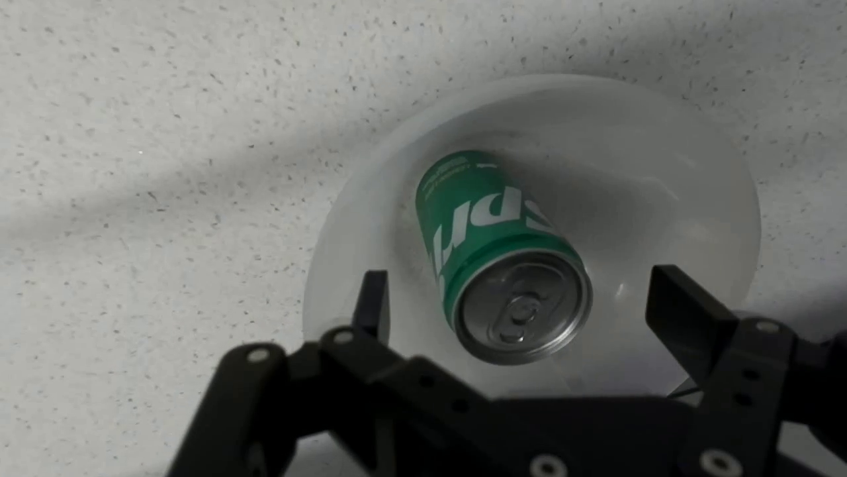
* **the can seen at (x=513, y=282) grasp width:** 5 cm
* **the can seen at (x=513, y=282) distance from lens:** 18 cm
